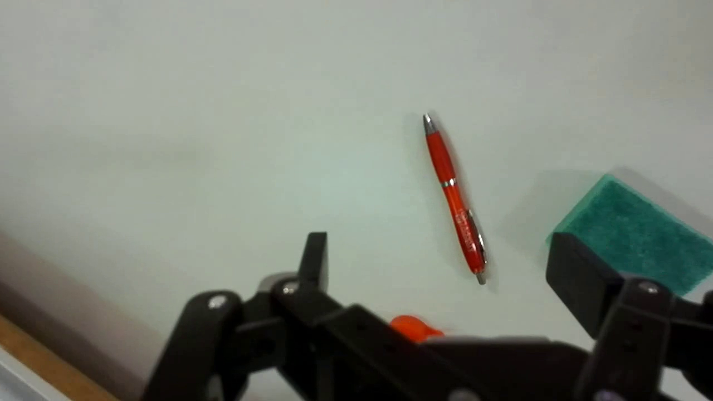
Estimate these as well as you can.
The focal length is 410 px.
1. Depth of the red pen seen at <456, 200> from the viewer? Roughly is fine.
About 31 cm.
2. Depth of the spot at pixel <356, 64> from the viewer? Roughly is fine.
About 32 cm.
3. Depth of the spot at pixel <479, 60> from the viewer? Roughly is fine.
About 29 cm.
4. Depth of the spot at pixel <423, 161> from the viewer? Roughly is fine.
About 32 cm.
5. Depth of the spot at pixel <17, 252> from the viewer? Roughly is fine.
About 57 cm.
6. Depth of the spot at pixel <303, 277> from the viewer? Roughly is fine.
About 12 cm.
